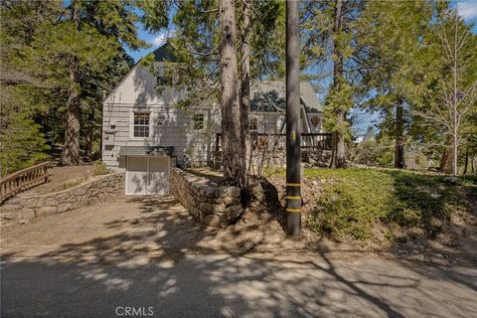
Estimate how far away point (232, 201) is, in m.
5.574
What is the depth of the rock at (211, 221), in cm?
558.4
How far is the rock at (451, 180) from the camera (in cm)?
640.0
